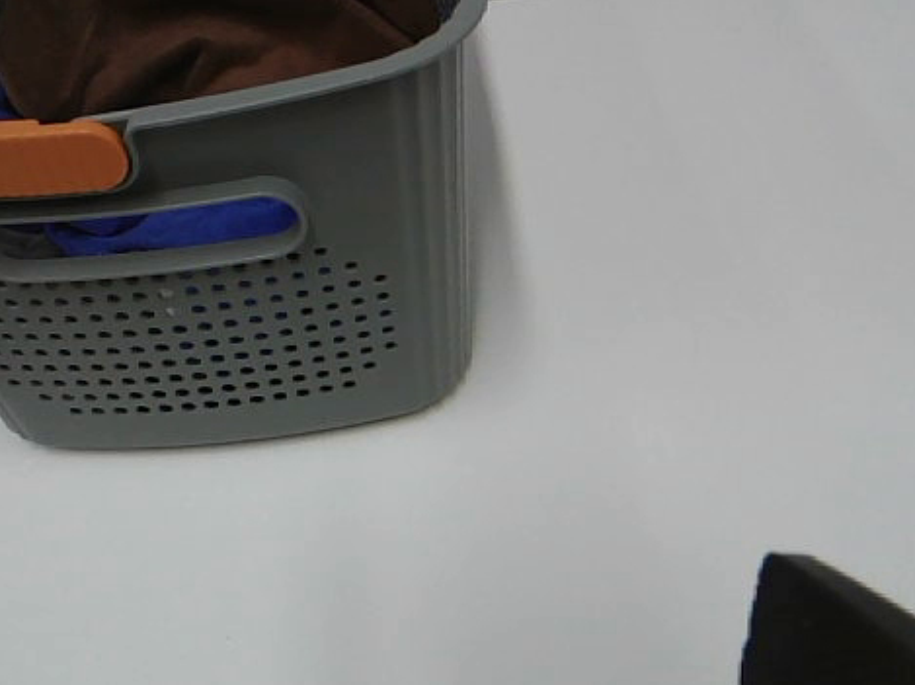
Does dragging the grey perforated basket at (233, 338) leftward take it away from the middle of the image?
yes
If you faced the camera, which of your ears, right or left, would be nearer to the grey perforated basket at (233, 338)?
right
